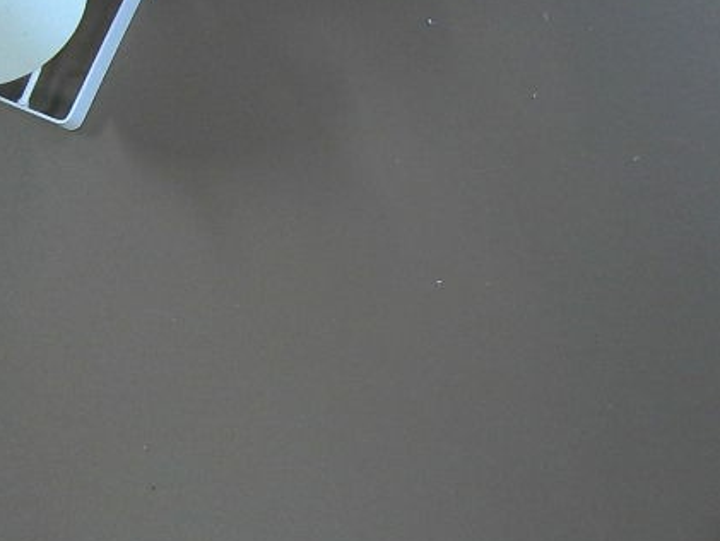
Query: Estimate depth: pixel (x=436, y=418).
Result: Around 38.2 cm
Query: From where this photo was taken, how far away is pixel (x=67, y=497)?
Result: Around 38.9 cm
Query: What is the distance between the camera and pixel (x=267, y=107)?
Result: Around 39.7 cm
Query: Pixel (x=703, y=466) — depth?
Result: Around 37.4 cm
